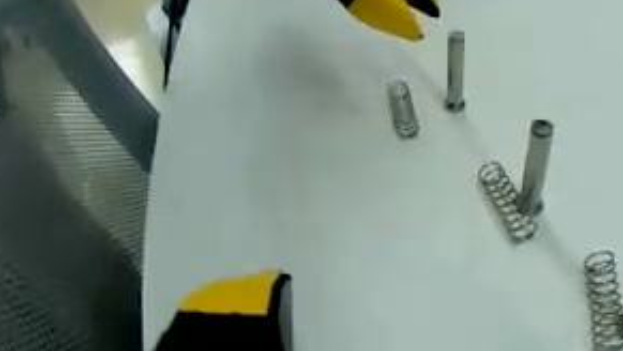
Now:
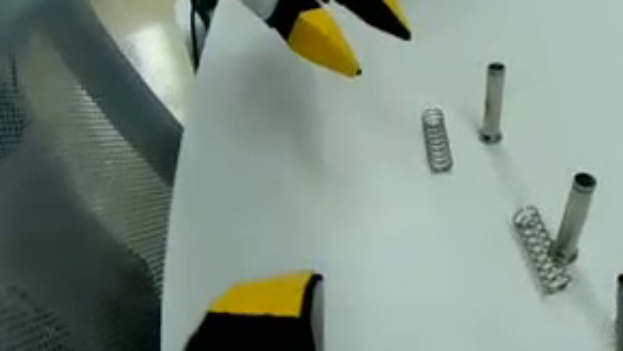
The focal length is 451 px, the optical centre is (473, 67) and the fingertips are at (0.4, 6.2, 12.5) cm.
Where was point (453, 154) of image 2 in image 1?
[419, 121]
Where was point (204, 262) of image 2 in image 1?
[182, 237]
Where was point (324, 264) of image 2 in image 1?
[294, 248]
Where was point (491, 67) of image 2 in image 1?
[451, 39]
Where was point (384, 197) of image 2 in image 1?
[354, 166]
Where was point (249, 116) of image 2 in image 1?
[223, 96]
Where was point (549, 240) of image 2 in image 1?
[514, 193]
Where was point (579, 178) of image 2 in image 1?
[536, 125]
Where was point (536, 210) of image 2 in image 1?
[499, 165]
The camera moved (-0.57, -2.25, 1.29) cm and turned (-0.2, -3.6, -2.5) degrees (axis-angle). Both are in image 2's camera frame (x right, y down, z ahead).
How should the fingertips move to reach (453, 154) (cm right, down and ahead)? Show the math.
Match in image 1: (419, 121)
Lens distortion: small
Without the rotation = (419, 121) rotated by (0.2, 3.6, 2.5) degrees = (445, 117)
Disparity in y = 117 - 154 = -37 px
Pixels from centre = 117 - 67 = 50 px
Depth = (focal length × move down - pixels from centre × move ahead) / disparity = (451 × (-2.25) - 50 × 1.29) / (-37) = (-1014.75 - 64.5) / (-37) = -1079.25 / (-37) = 29.2 cm
Right of the camera = (x - centre x) × depth / focal length = (453 - 473) × 29.2 / 451 = -1.3 cm
Down from the camera = (y - centre y) × depth / focal length = (154 - 67) × 29.2 / 451 = 5.6 cm
Offset = (right, down, depth) - fingertips = (-1.3, 5.6, 29.2) - (0.4, 6.2, 12.5) = (-1.7, -0.6, 16.7) cm
Would the fingertips close on that exact spot? no
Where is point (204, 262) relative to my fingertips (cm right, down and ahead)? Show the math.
Match in image 1: (182, 237)
Lens distortion: too large to triangulate
Depth by eye ≈ 19.9 cm
Right of the camera ≈ -14.8 cm
Down from the camera ≈ 10.7 cm
Offset = (right, down, depth) - fingertips = (-14.8, 10.7, 19.9) - (0.4, 6.2, 12.5) = (-15.2, 4.5, 7.4) cm
Would the fingertips close on that exact spot? no
